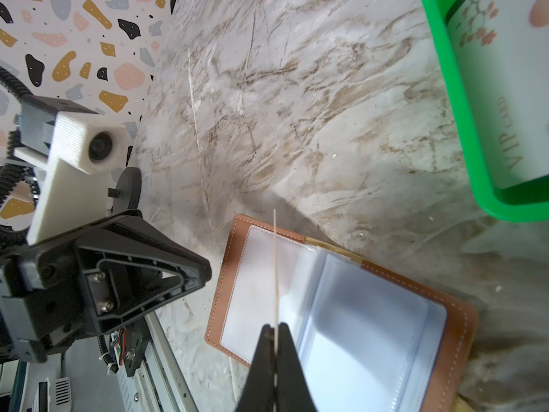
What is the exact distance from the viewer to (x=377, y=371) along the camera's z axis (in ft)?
0.42

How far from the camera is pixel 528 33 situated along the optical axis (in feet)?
0.30

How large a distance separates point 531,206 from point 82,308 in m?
0.24

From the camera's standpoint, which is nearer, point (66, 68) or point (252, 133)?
point (252, 133)

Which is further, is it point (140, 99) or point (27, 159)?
point (140, 99)

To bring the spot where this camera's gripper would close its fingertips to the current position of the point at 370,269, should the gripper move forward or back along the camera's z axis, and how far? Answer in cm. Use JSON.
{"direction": "forward", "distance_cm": 4.6}

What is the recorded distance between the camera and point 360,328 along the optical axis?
13.7cm

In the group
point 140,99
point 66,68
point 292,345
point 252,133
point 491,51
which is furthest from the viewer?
point 140,99

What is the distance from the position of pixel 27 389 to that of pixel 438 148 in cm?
89.1

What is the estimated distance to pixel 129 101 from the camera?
1.827 feet

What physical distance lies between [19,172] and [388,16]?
275 millimetres

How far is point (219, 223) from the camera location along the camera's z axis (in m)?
0.26

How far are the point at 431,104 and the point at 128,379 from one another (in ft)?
1.56

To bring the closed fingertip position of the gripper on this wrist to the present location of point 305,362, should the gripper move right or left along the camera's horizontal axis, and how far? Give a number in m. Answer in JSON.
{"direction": "right", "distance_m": 0.022}

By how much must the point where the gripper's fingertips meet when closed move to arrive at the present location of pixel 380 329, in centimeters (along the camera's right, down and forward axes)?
(6.0, 1.5, 3.5)

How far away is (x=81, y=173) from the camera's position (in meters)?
0.16

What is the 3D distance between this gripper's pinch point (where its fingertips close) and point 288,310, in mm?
76

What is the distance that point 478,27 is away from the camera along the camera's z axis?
0.11 m

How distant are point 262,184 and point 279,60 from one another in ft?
0.40

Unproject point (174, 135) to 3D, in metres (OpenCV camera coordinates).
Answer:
(-0.167, -0.110, 0.384)

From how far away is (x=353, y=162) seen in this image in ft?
0.54

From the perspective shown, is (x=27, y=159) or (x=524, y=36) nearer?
(x=524, y=36)

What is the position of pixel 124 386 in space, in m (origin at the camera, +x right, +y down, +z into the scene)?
(-0.224, 0.252, 0.348)

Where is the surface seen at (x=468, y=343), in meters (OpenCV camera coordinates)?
(0.090, 0.060, 0.107)

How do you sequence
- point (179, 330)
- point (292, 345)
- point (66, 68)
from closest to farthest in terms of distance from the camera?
1. point (292, 345)
2. point (179, 330)
3. point (66, 68)

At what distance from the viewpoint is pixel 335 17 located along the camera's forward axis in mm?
196

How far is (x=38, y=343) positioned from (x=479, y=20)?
288 millimetres
